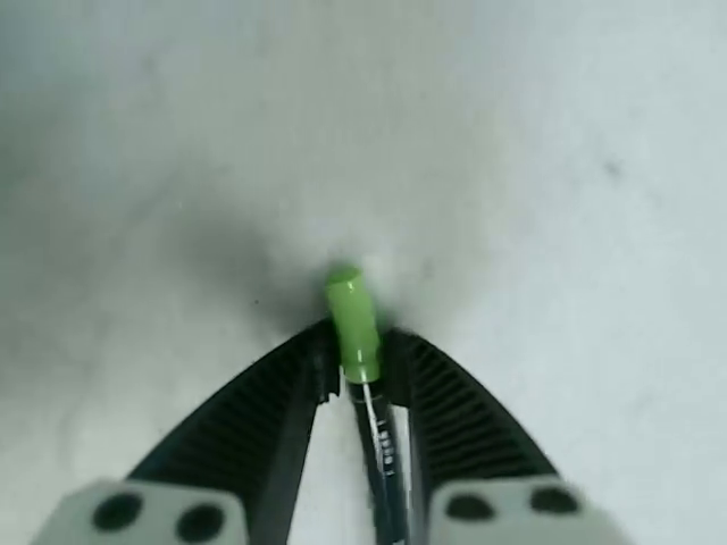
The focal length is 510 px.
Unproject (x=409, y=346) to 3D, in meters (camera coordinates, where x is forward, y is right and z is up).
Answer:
(0.126, 0.009, -0.019)

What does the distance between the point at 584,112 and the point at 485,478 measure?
0.088 meters

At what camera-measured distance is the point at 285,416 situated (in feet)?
0.335

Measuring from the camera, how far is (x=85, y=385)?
142mm

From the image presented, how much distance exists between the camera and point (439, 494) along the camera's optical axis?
3.17 inches

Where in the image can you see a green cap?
(354,317)

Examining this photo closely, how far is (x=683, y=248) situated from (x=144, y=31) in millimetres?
143

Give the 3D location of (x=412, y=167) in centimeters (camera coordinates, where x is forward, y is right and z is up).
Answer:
(12.7, 1.0, 2.6)

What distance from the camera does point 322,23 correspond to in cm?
11.5

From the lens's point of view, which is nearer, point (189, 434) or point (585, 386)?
point (189, 434)

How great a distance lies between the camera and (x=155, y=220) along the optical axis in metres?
0.128

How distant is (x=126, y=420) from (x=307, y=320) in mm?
60

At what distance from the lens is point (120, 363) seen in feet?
0.459

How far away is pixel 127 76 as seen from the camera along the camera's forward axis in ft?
0.382

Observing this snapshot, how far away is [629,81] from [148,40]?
11.1 cm

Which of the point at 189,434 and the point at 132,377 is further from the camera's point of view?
the point at 132,377

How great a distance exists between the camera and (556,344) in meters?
0.146
